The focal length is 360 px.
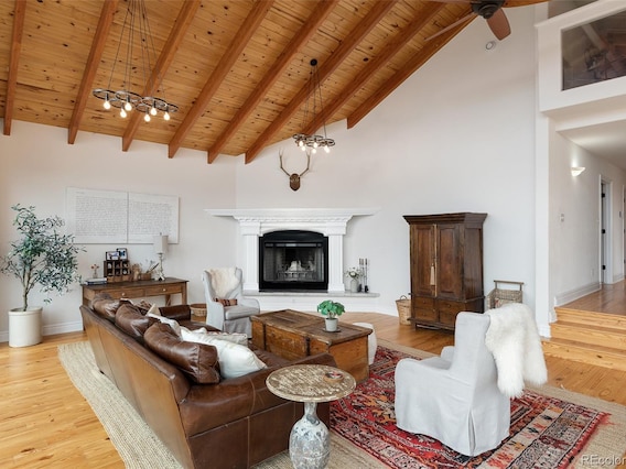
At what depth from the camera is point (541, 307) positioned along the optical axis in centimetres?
482

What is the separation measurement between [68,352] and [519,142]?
6.59m

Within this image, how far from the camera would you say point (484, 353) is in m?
2.34

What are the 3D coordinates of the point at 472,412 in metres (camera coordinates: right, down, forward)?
(1.01, 1.14, 2.36)

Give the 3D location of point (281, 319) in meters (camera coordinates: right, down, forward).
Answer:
(-0.36, 0.98, 4.14)

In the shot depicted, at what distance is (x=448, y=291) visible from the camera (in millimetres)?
5319

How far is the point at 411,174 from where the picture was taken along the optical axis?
6.40 meters

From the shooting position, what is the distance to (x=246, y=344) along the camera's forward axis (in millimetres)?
2748

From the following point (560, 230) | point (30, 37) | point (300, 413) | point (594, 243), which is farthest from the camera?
point (594, 243)

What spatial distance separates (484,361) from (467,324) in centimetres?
26

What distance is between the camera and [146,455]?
2366 millimetres

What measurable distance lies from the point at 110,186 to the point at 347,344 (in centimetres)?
472

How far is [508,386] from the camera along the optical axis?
90.5 inches

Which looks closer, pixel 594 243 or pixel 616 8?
pixel 616 8

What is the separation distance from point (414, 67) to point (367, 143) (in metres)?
1.49

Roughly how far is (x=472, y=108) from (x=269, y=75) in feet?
10.3

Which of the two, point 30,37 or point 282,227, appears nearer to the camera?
point 30,37

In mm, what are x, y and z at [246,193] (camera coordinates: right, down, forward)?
(-1384, -852, 7450)

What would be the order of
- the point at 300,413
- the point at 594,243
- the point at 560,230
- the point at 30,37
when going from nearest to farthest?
the point at 300,413 < the point at 30,37 < the point at 560,230 < the point at 594,243

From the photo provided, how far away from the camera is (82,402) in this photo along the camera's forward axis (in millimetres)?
3119

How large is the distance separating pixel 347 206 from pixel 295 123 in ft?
6.10

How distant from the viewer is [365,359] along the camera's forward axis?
11.9ft

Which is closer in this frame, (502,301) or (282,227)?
(502,301)
